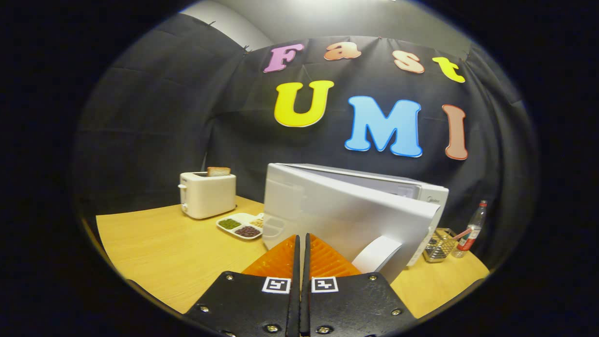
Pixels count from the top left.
So how far away from us is the white toaster at pixel (207, 194) in this picture? No need to be exact. 46 centimetres.
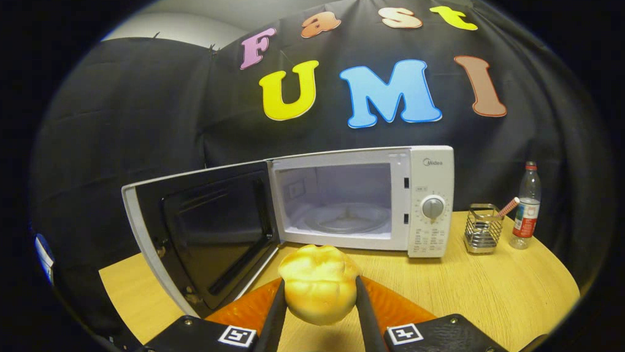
So how far away from us is the pale yellow bun at pixel (319, 291) in this picture? No need to be exact. 11 centimetres.
